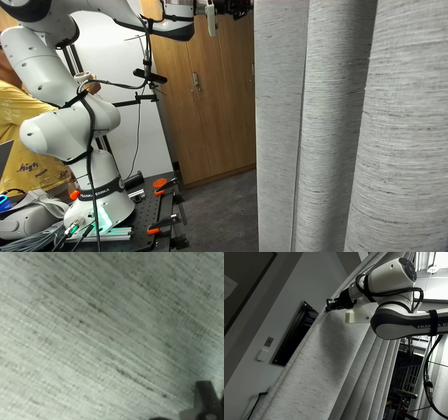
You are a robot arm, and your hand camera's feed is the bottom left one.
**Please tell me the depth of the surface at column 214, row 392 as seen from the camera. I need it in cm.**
Close to 14.4 centimeters.

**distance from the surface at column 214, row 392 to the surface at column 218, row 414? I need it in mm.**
Straight line: 21 millimeters.

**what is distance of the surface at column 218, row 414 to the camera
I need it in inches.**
Roughly 4.9 inches.

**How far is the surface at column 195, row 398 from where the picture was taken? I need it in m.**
0.162 meters, roughly.

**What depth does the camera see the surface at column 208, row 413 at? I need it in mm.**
About 125 millimeters from the camera.

